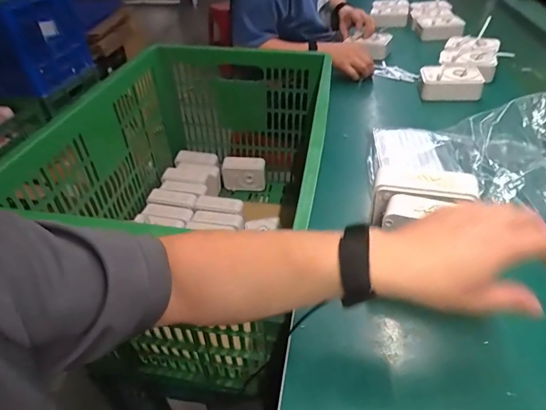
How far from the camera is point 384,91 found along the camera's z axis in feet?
3.030

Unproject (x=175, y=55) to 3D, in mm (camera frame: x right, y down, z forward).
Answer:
(-245, -375, 930)

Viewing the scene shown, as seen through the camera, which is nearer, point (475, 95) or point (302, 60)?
point (475, 95)

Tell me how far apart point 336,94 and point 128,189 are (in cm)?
57.5

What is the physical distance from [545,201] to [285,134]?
64.9 centimetres

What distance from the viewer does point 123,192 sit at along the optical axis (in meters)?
0.874

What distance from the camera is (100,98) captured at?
821 millimetres

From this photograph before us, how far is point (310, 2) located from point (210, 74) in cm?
34.3

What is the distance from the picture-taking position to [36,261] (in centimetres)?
25.4

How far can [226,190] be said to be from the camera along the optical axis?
111.9 cm

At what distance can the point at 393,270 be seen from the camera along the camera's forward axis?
0.287 metres

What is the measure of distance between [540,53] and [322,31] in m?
0.903

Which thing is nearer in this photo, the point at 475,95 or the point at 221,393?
the point at 221,393

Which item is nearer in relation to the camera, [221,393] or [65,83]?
[221,393]

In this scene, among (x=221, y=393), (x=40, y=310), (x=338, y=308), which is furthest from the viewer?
(x=221, y=393)

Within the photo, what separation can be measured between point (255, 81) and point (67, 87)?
1282 mm

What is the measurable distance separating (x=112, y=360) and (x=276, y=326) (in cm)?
35.3

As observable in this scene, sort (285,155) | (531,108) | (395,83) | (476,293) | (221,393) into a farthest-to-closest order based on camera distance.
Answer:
(285,155)
(395,83)
(221,393)
(531,108)
(476,293)

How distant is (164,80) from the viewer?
1002mm

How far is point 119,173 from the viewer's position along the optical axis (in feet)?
2.754

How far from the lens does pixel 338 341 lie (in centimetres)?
43.4

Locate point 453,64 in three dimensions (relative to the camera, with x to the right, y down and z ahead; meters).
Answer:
(0.427, -0.333, 0.874)

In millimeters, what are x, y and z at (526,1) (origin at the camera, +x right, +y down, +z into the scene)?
(1073, -861, 1566)
